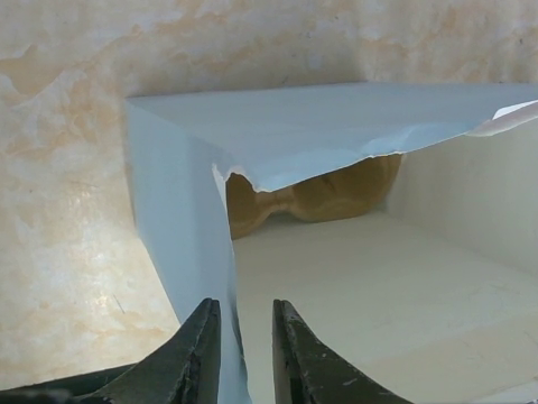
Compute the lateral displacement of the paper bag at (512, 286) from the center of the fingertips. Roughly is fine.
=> right 15 cm
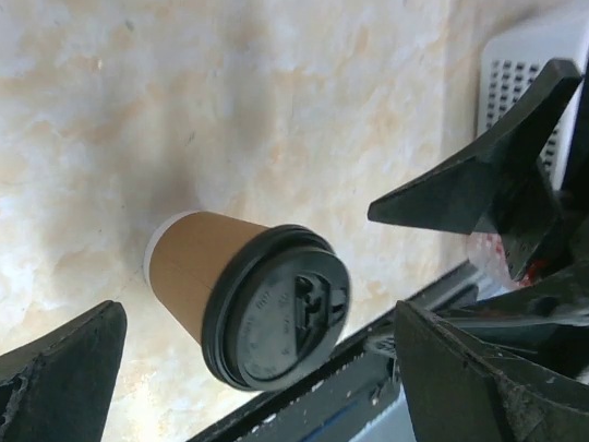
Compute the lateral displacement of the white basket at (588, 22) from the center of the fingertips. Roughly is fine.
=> right 26 cm
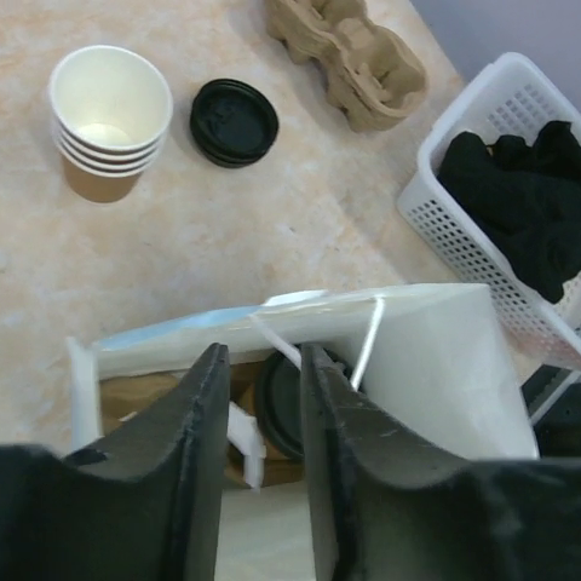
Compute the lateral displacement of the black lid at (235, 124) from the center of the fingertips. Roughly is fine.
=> left 3 cm
